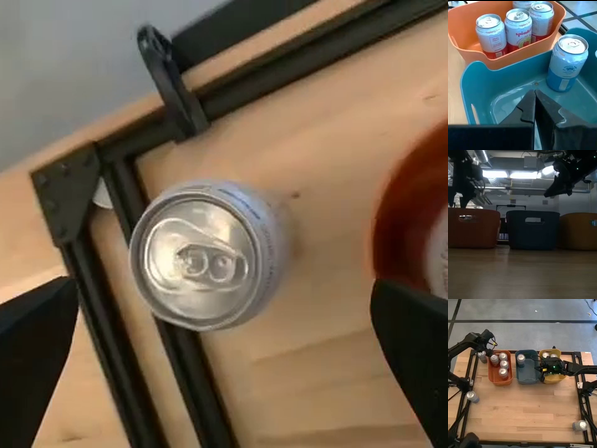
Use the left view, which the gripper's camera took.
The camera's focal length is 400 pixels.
Find how much the black frame rail at (x=134, y=373) is above or below the end effector axis, per the wrist camera.
Down 15.1 centimetres

What advance is still needed to bring the fingertips level with the silver-topped soda can at (x=206, y=254)?
Roughly 3.5 centimetres

How far does the TCP still need to travel forward to reach the level of the black frame rail at (x=134, y=373)?
Roughly 15.2 centimetres

How far is the black frame rail at (x=134, y=373) laterally from where the fingertips are?
Left 4.1 centimetres

